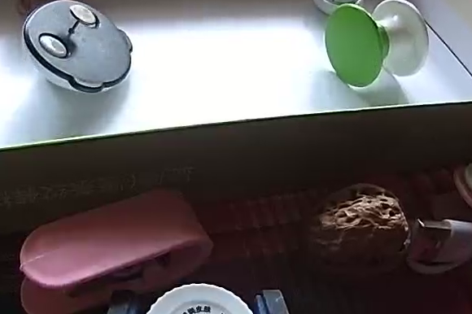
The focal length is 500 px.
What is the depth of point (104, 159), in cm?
12.4
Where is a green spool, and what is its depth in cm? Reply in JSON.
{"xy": [371, 41], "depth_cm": 17.7}
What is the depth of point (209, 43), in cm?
20.4
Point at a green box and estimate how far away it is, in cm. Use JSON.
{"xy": [196, 163], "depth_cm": 13.4}
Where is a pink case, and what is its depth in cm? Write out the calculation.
Pixel: (107, 253)
Edge pixels: (21, 281), (202, 226)
Apparent span = √((202 − 21)² + (281 − 226)²) = 189 px
Actual span ≈ 4.5 cm
Depth = focal length × actual span ÷ apparent span = 500 × 4.5 ÷ 189 = 11.9 cm
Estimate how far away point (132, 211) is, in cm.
12.4
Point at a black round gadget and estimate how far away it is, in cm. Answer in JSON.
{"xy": [78, 47], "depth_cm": 16.7}
